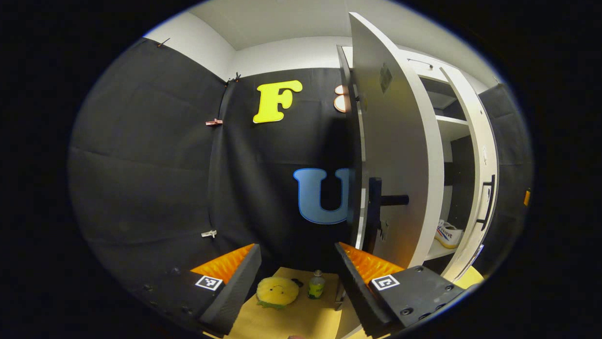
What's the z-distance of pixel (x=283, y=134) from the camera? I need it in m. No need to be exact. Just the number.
0.80

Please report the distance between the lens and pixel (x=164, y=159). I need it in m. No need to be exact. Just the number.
0.48

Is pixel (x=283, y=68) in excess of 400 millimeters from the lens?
Yep

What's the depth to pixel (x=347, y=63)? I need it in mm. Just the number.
336

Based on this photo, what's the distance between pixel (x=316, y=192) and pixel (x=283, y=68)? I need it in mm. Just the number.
914

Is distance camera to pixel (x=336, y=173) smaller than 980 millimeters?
Yep

